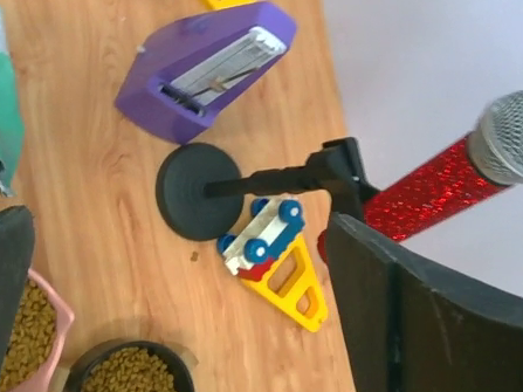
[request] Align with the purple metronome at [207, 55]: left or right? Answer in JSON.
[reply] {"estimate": "right"}
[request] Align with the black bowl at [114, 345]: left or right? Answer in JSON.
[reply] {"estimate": "left"}
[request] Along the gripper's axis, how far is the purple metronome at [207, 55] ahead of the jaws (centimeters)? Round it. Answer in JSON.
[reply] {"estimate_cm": 27}
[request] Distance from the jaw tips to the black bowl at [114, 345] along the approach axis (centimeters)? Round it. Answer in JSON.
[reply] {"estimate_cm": 8}
